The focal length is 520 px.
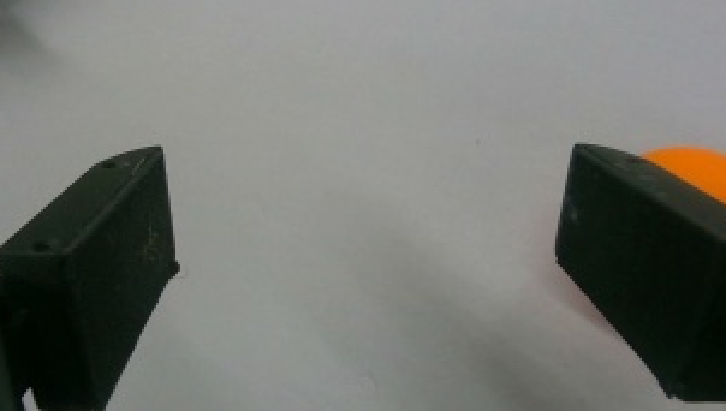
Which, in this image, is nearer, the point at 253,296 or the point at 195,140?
the point at 253,296

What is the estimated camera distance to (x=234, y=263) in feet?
0.575

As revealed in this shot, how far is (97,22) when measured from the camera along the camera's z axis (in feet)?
0.937

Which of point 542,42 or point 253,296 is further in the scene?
point 542,42

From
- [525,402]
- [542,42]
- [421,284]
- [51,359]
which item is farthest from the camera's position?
[542,42]

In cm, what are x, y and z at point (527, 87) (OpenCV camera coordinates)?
(5.9, -4.3, 19.1)

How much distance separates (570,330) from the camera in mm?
142

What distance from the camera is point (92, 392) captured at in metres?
0.070

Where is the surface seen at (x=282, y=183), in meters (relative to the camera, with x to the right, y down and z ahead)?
(-0.030, -0.008, 0.191)

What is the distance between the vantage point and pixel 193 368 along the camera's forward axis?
0.513ft

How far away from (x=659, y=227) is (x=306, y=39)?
18.7 centimetres

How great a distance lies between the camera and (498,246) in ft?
0.523

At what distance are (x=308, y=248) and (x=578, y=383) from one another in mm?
86

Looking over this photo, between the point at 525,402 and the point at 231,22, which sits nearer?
the point at 525,402

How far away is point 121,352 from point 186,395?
0.083m

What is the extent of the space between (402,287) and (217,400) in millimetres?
63

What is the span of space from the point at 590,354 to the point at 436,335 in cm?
3.9

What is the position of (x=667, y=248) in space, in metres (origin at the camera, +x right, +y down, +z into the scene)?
(0.045, 0.006, 0.080)

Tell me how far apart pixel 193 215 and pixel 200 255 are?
19 mm

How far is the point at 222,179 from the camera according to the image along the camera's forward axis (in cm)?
19.8

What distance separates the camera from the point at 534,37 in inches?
8.08

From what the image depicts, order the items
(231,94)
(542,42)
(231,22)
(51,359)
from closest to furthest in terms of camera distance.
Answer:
(51,359)
(542,42)
(231,94)
(231,22)

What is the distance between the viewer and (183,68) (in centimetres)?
24.3
